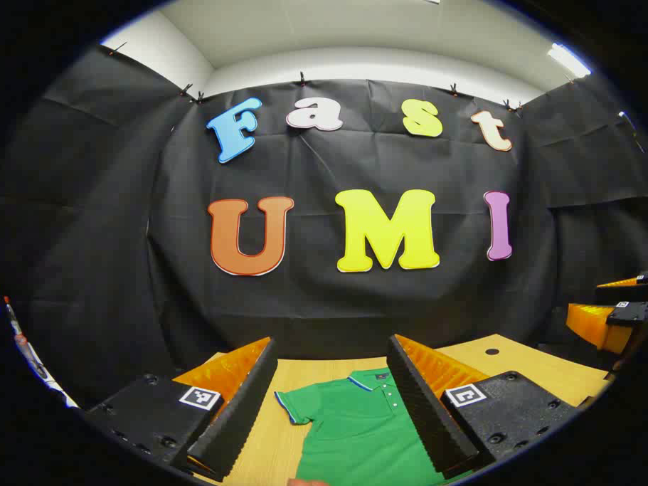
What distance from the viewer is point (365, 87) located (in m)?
0.866

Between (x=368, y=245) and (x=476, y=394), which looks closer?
(x=476, y=394)

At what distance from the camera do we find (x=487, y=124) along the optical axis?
780 millimetres

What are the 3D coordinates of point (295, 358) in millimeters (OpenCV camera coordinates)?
(-100, 443, 674)

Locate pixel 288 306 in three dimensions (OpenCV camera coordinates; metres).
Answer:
(-0.115, 0.230, 0.698)

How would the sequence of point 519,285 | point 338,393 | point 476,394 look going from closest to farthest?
point 476,394 < point 338,393 < point 519,285

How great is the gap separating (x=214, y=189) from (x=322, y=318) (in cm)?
65.9

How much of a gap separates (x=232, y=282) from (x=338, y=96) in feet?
3.307

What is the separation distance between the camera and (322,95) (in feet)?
2.815

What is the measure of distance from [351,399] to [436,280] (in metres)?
0.492

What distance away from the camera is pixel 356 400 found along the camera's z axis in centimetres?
41.2

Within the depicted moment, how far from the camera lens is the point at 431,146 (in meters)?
0.781

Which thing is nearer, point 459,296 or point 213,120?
point 459,296

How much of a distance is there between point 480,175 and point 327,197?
2.108 ft

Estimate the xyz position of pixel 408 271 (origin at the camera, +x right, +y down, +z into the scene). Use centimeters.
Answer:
(27.5, 10.4, 69.8)

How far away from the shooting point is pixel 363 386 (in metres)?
0.469

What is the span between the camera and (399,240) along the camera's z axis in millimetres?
714

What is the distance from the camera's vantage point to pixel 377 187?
2.480 feet

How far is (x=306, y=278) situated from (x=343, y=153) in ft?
1.730

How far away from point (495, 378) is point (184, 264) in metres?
0.848

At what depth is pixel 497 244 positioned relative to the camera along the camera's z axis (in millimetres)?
666

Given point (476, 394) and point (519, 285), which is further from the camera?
point (519, 285)

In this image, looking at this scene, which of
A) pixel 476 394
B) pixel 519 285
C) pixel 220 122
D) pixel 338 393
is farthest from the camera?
pixel 220 122
